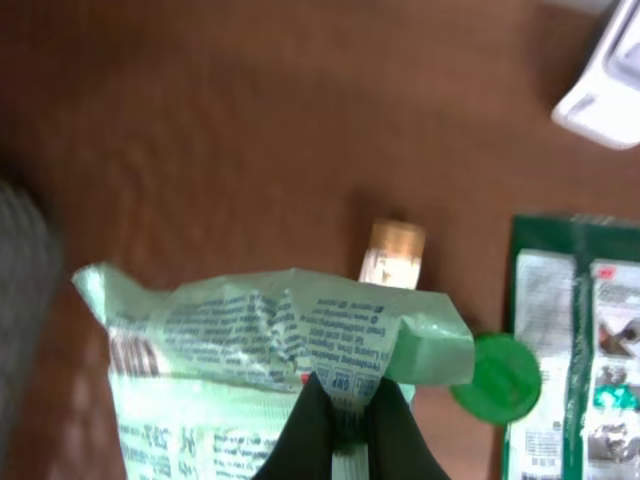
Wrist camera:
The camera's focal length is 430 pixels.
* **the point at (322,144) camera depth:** 42 centimetres
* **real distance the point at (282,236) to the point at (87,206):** 18 centimetres
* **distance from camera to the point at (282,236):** 41 centimetres
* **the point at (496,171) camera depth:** 41 centimetres
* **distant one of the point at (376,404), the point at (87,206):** the point at (87,206)
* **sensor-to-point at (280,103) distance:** 43 centimetres
